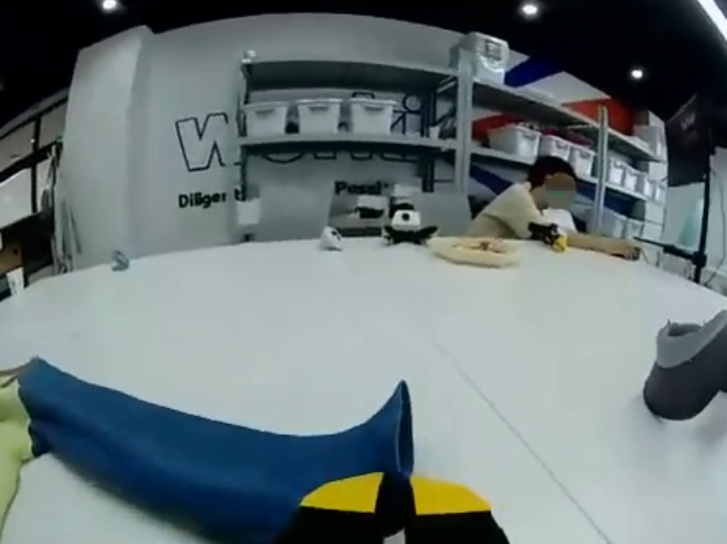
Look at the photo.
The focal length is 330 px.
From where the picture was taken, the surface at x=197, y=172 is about 2377mm away.
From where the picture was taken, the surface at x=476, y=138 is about 2751mm away.
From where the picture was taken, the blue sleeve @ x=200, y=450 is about 153mm away.
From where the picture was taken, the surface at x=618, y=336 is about 332mm away.
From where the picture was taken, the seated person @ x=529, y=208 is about 1298mm away.
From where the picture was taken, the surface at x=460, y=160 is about 2125mm away.
